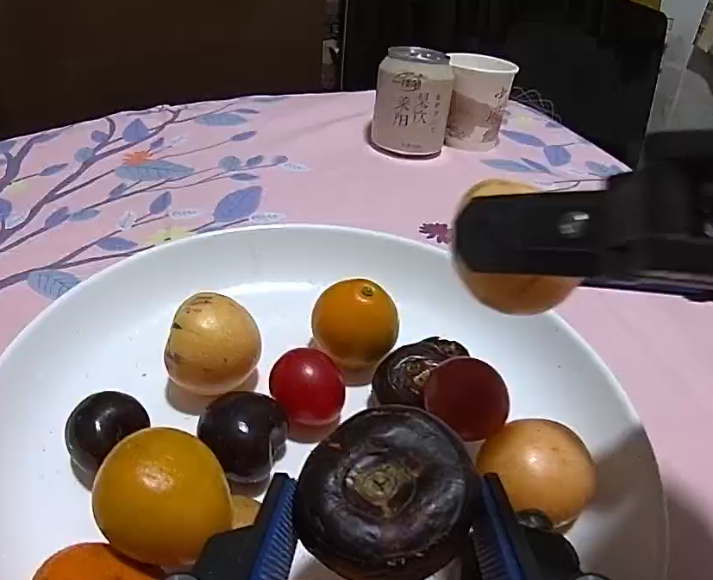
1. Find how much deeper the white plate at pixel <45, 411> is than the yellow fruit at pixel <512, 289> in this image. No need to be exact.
~5cm
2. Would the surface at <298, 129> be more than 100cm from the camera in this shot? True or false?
False
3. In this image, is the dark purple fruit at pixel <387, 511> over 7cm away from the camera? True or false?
True
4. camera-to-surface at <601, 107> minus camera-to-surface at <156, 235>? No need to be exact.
~107cm
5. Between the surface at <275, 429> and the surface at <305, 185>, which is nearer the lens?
The surface at <275, 429>
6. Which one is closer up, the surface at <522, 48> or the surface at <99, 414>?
The surface at <99, 414>
